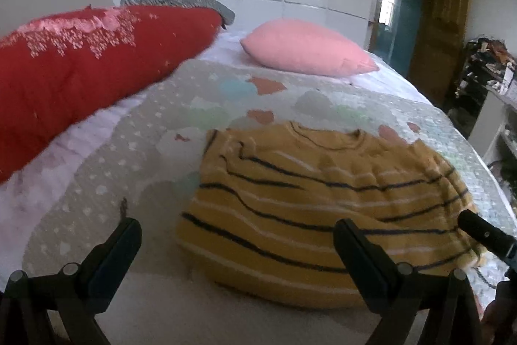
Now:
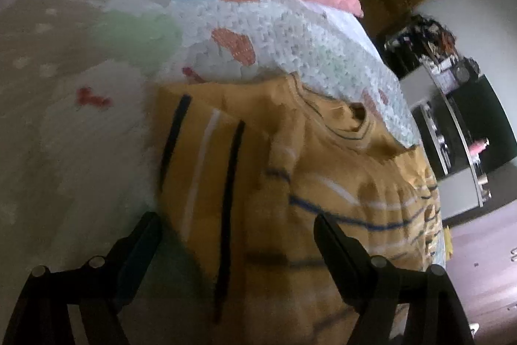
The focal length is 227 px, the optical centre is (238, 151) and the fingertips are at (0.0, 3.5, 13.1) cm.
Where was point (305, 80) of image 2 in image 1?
[309, 125]
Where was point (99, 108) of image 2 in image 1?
[184, 141]
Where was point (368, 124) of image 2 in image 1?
[363, 139]
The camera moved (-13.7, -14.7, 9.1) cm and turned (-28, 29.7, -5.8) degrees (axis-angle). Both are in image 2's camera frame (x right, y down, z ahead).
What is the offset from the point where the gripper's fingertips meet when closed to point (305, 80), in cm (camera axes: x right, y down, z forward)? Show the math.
In image 1: (309, 125)
Lens distortion: small
Corrected for the turn = (309, 125) rotated by (28, -29.7, 5.8) degrees = (197, -2)
Disparity in x = 197 - 305 = -108 px
Pixels from centre = 197 - 238 = -41 px
Depth = (focal length · move right - pixels from centre · move ahead) / disparity = (227 · (-13.7) - (-41) · 9.1) / (-108) = (-3109.9 - (-373.1)) / (-108) = -2736.8 / (-108) = 25.3 cm
Right of the camera ≈ 7.9 cm
Down from the camera ≈ -8.5 cm
From the fingertips = (right, down, depth) - fingertips = (7.9, -8.5, 25.3) - (0.0, 3.5, 13.1) = (7.9, -12.0, 12.2) cm
Between the fingers? no
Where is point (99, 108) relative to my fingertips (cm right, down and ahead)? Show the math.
In image 1: (184, 141)
Lens distortion: significant, but it mostly cancels in the depth
Corrected for the turn = (184, 141) rotated by (28, -29.7, 5.8) degrees = (1, -34)
Disparity in y = -34 - 108 = -142 px
Pixels from centre = -34 - 151 = -185 px
Depth = (focal length · move down - pixels from centre · move ahead) / disparity = (227 · (-14.7) - (-185) · 9.1) / (-142) = (-3336.9 - (-1683.5)) / (-142) = -1653.4 / (-142) = 11.6 cm
Right of the camera ≈ -8.3 cm
Down from the camera ≈ -2.6 cm
From the fingertips = (right, down, depth) - fingertips = (-8.3, -2.6, 11.6) - (0.0, 3.5, 13.1) = (-8.3, -6.1, -1.5) cm
Between the fingers? no
